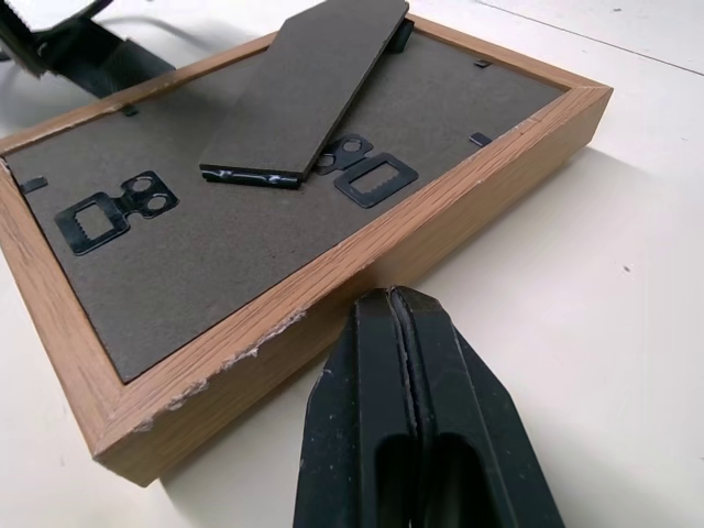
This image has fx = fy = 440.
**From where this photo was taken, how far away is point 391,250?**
Its depth is about 10.2 centimetres.

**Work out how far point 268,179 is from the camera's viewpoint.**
Depth: 12.0 centimetres.

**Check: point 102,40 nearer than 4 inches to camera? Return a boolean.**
false

